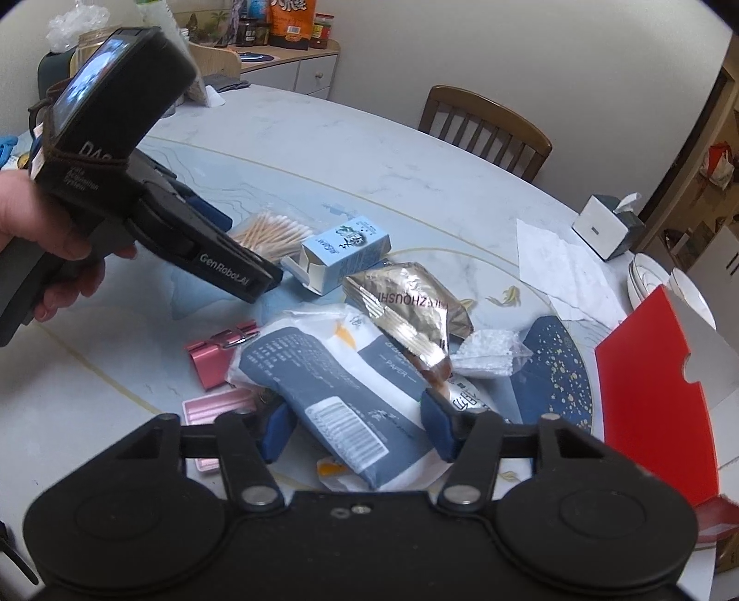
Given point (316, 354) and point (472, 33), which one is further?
point (472, 33)

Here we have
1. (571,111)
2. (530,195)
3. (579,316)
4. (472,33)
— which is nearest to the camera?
(579,316)

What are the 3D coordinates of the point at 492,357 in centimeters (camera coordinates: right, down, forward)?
(9.1, 2.9, 22.8)

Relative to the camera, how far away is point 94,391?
16.6 cm

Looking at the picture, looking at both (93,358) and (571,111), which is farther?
(571,111)

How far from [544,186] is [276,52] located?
3.365 feet

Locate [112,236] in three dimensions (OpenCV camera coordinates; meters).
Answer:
(-0.127, -0.040, 0.137)

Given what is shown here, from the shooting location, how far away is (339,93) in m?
1.09

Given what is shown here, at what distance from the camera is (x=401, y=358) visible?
0.543 feet

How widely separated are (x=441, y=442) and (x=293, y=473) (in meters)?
0.10

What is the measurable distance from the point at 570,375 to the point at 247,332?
0.28 m

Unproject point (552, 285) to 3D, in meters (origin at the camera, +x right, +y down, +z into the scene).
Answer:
(0.220, -0.035, 0.356)

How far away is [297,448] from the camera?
185mm

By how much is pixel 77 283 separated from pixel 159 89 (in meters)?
0.12

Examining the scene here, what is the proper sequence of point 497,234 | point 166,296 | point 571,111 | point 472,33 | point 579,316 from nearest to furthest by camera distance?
point 166,296
point 579,316
point 497,234
point 472,33
point 571,111

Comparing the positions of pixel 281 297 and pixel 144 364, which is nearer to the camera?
pixel 144 364

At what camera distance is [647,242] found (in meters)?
2.21

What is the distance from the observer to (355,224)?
274mm

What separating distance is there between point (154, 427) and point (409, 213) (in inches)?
13.50

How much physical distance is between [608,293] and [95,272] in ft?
1.81

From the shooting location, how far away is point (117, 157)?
4.00 inches

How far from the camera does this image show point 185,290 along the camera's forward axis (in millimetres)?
233

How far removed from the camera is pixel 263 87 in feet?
1.87
